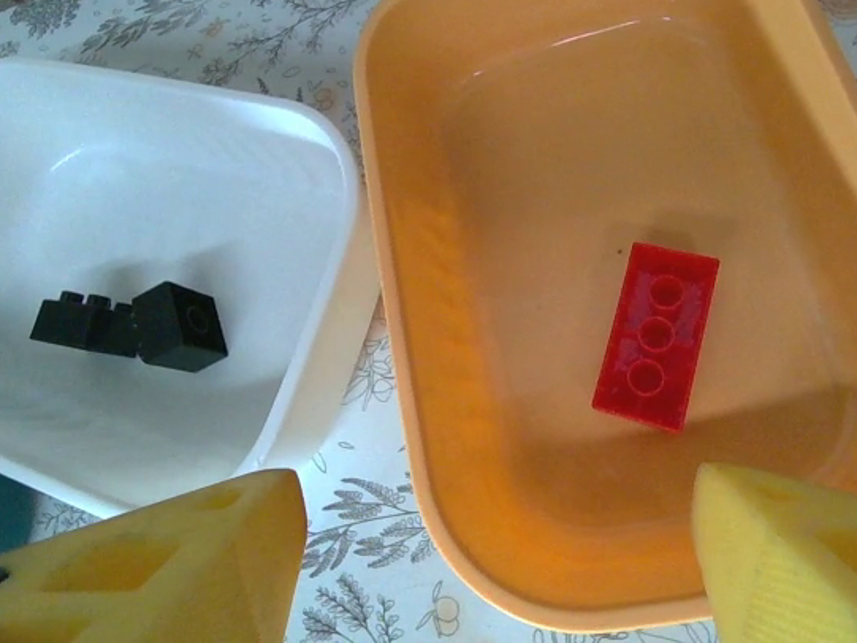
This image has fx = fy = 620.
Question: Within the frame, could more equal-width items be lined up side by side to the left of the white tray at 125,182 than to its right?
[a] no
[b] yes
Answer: [a]

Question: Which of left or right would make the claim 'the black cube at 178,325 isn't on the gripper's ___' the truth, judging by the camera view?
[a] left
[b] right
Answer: [b]

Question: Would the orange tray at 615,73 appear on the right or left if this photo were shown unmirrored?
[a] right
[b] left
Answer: [a]

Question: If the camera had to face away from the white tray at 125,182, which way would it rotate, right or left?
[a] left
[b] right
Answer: [b]

